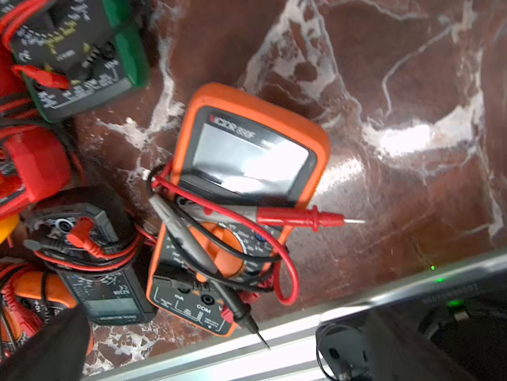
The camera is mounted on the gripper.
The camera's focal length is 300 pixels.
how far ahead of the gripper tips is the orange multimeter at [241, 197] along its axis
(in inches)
It's 3.2 inches.
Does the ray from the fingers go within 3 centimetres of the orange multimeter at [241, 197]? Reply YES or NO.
YES
